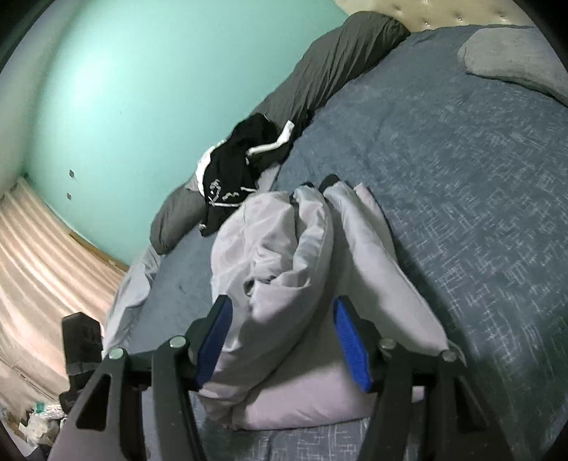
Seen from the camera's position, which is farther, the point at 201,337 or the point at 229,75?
the point at 229,75

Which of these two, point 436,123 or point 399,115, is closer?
point 436,123

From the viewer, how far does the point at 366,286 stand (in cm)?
14.6

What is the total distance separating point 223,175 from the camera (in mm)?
758

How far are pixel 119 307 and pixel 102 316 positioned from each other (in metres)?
0.486

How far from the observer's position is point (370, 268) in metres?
0.151

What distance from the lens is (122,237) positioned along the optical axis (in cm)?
162.8

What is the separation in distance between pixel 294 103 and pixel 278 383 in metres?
0.909

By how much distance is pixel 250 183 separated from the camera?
716mm

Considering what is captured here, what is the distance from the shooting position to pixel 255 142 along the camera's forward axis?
31.95 inches

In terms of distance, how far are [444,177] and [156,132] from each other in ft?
4.873

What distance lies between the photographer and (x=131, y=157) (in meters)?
1.227

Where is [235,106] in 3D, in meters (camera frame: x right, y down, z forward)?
(-0.271, -0.708, 1.094)

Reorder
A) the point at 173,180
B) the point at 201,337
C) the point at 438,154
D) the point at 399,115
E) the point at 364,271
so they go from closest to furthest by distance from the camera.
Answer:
the point at 201,337 < the point at 364,271 < the point at 438,154 < the point at 399,115 < the point at 173,180

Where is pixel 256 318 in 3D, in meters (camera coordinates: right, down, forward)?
(-0.018, 0.056, 0.133)

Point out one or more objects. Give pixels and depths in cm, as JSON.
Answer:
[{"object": "teal wall", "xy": [140, 88], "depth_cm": 94.9}]

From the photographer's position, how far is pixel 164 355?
0.063 meters

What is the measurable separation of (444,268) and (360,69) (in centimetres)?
86.7
